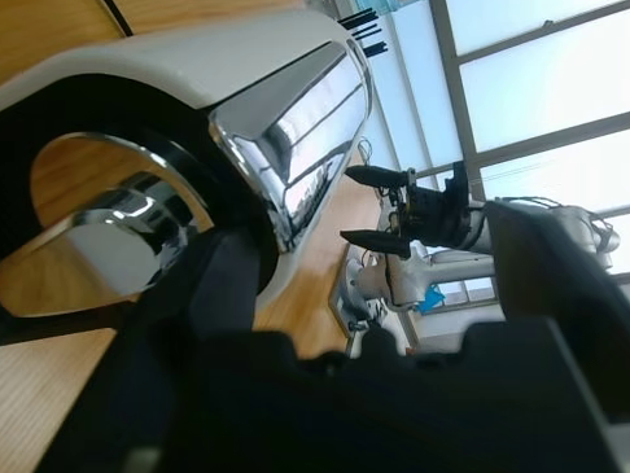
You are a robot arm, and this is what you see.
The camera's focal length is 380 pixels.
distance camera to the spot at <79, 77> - 12.1 cm
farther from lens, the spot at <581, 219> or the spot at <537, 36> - the spot at <537, 36>
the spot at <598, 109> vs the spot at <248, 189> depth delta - 232.8 cm
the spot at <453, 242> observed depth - 47.4 cm
